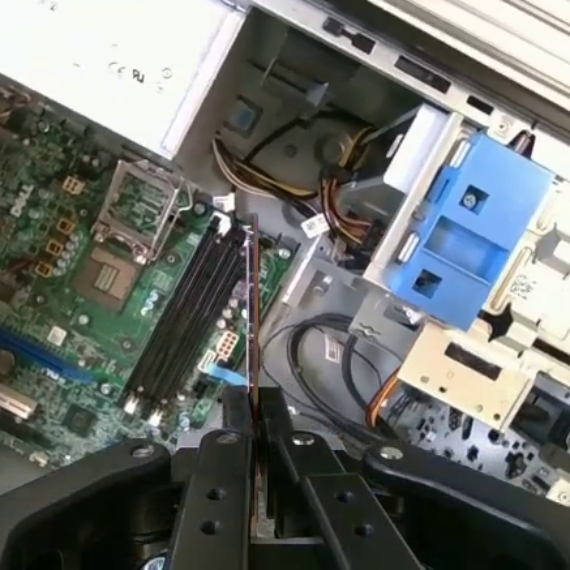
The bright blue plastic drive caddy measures 5 cm across.
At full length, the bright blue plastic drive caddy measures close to 8 cm.
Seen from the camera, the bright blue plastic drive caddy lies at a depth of 23 cm.
